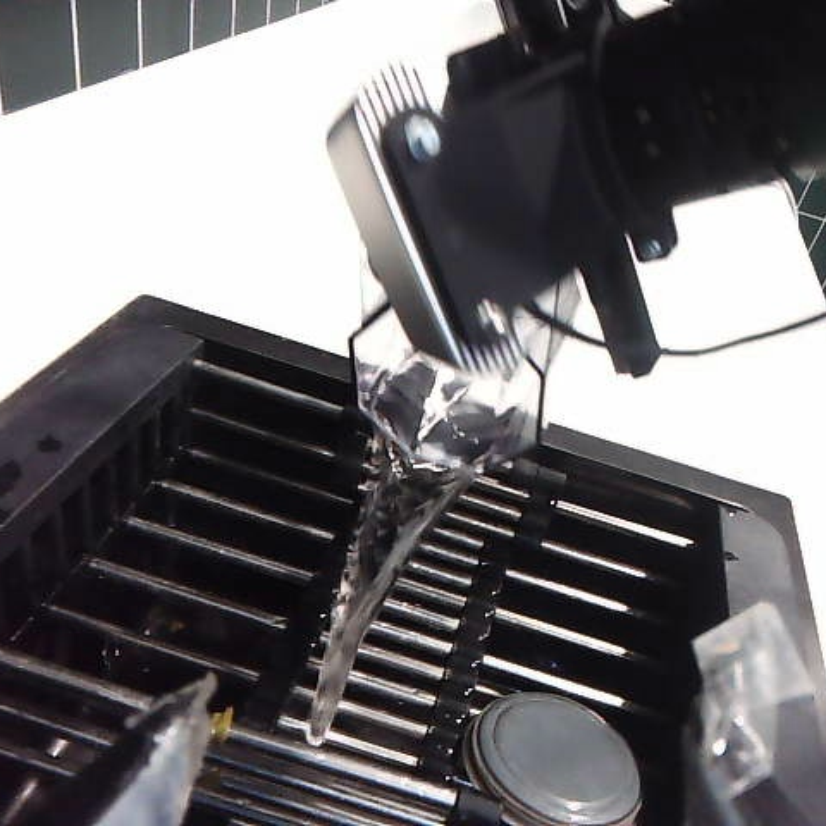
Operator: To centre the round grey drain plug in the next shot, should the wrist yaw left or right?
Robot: right
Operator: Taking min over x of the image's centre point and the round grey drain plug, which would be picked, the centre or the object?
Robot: the centre
